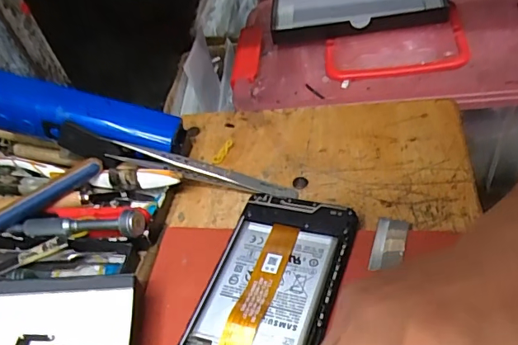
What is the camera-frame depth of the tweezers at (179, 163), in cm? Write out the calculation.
Edge pixels: (56, 128), (294, 198)
Actual size parallel to the image plane ≈ 16.9 cm
Size in the image = √((294 - 56)² + (198 - 128)²) = 248 px
Focal length ≈ 460 px
Depth = focal length · actual size / size in the image = 460 · 16.9 / 248 = 31.3 cm
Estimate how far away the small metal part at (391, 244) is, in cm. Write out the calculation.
Edge pixels: (388, 219), (378, 270)
Actual size parallel to the image plane ≈ 3.2 cm
Size in the image = √((388 - 378)² + (270 - 219)²) = 52 px
Depth = focal length · actual size / size in the image = 460 · 3.2 / 52 = 28.3 cm
